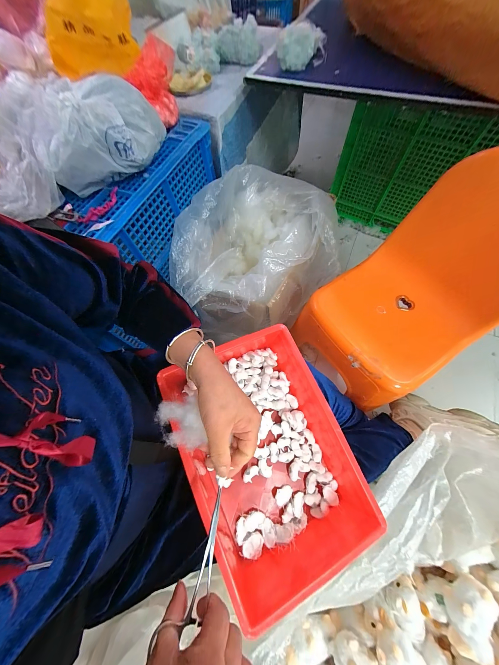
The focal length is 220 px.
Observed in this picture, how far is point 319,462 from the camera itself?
0.42m

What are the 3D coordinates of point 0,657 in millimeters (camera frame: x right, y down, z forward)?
(-206, 270, 181)

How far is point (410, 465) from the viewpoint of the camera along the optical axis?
0.43m

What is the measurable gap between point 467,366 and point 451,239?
57.2 cm

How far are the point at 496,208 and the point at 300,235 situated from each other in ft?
1.34

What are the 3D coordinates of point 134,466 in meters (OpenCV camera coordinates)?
(-0.162, 0.189, 0.306)

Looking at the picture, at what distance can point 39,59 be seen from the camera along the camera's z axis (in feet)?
1.92

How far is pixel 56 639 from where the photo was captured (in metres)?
0.26

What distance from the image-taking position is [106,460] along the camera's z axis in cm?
25.8

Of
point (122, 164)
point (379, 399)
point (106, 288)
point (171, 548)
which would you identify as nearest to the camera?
point (106, 288)

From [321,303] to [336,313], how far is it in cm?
4.6

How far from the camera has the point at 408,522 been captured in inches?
16.72

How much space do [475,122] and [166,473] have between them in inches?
48.94

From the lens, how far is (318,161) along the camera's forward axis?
4.358 feet

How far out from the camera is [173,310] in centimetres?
32.0

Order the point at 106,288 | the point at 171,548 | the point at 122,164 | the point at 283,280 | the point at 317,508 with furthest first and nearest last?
the point at 283,280
the point at 122,164
the point at 317,508
the point at 171,548
the point at 106,288

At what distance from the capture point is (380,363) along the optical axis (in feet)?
1.63

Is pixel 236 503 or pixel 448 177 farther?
pixel 448 177

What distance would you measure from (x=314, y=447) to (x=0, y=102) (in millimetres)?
881

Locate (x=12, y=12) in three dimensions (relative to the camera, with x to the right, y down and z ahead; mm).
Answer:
(-611, -828, 561)

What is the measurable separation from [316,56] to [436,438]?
3.384 ft

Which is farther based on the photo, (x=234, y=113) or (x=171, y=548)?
(x=234, y=113)
